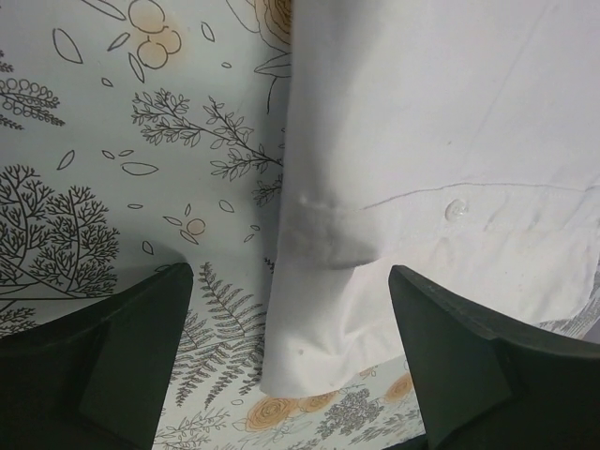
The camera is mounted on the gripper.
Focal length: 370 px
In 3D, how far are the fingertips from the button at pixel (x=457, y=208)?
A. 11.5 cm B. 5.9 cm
A. 11.5 cm
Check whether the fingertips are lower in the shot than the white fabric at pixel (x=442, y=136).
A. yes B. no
A. yes
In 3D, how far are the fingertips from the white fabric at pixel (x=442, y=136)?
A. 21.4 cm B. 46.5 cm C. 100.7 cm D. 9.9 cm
D. 9.9 cm
